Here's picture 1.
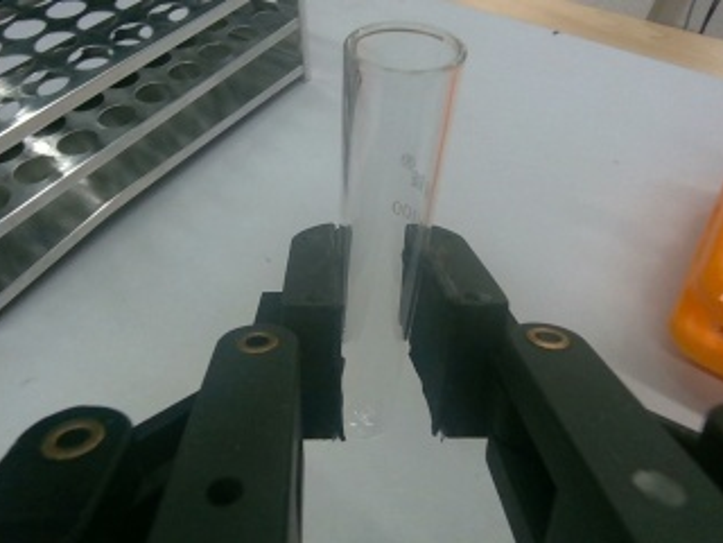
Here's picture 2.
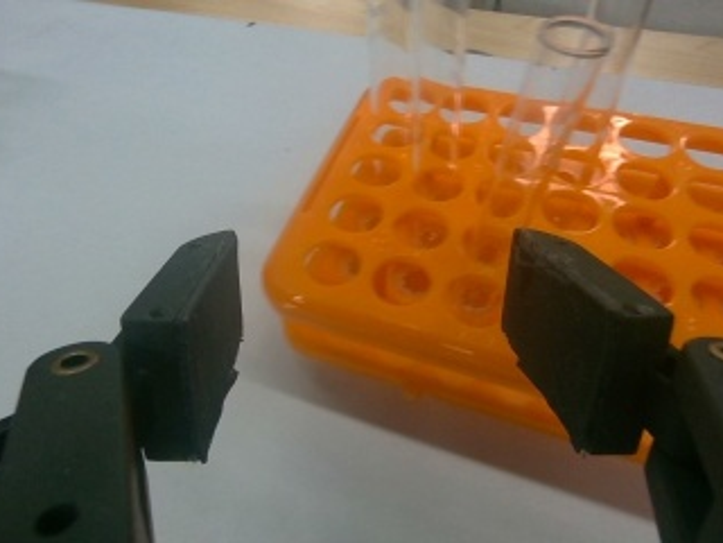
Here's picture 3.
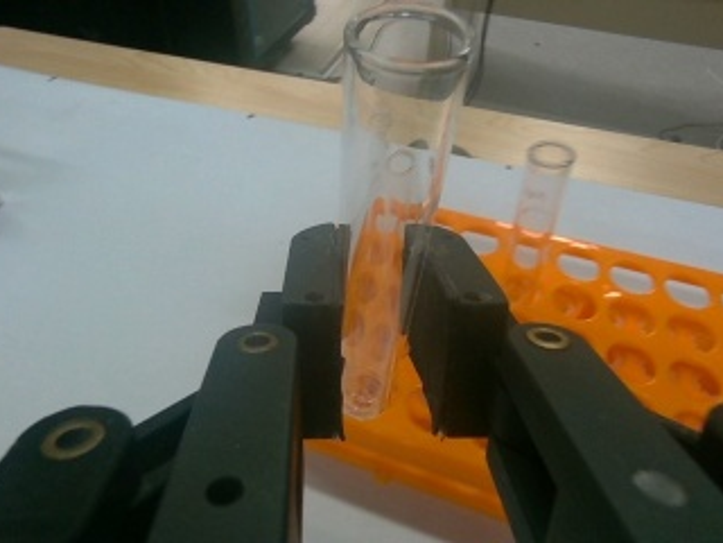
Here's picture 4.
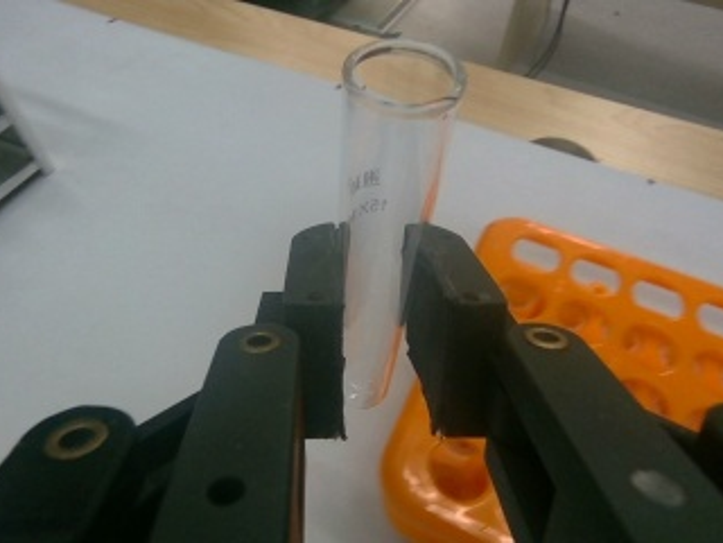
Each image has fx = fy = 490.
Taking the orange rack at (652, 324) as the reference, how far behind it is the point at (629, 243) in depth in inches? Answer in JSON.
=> {"answer_in": 3.4}
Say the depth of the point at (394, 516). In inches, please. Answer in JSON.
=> {"answer_in": 6.3}
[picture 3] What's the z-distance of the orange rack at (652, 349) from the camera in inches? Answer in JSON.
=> {"answer_in": 7.7}
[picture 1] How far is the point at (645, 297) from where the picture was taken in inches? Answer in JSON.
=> {"answer_in": 8.7}
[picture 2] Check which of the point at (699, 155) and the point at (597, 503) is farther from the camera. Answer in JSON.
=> {"answer": "point at (699, 155)"}
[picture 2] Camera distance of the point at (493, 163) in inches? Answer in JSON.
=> {"answer_in": 7.1}
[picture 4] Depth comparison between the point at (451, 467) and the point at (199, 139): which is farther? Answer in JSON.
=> {"answer": "point at (199, 139)"}
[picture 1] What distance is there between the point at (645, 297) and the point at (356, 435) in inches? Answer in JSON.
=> {"answer_in": 5.6}
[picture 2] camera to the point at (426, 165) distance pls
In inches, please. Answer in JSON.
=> {"answer_in": 7.0}
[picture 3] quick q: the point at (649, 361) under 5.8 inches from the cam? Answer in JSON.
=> {"answer": false}
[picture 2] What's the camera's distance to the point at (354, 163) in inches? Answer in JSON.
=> {"answer_in": 7.1}
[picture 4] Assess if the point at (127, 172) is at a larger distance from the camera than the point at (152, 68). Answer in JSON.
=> {"answer": false}
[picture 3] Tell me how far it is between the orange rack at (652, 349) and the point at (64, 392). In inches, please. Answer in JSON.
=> {"answer_in": 10.2}
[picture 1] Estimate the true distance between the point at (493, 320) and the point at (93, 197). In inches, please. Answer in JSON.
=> {"answer_in": 8.5}
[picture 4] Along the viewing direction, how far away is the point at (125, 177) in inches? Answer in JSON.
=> {"answer_in": 10.7}
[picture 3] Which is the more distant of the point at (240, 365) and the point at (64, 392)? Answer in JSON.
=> {"answer": "point at (64, 392)"}
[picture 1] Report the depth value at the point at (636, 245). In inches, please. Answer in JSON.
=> {"answer_in": 9.4}
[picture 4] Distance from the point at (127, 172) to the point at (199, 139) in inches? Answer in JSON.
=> {"answer_in": 1.9}
